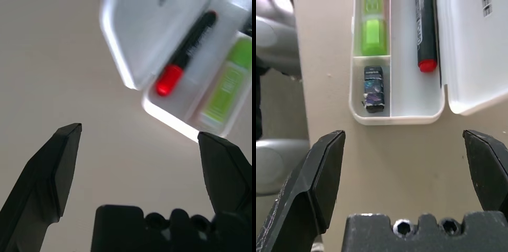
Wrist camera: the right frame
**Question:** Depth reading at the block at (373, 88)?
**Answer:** Roughly 0.191 metres.

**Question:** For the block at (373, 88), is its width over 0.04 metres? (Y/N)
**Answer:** N.

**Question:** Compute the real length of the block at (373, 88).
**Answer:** Roughly 0.044 metres.

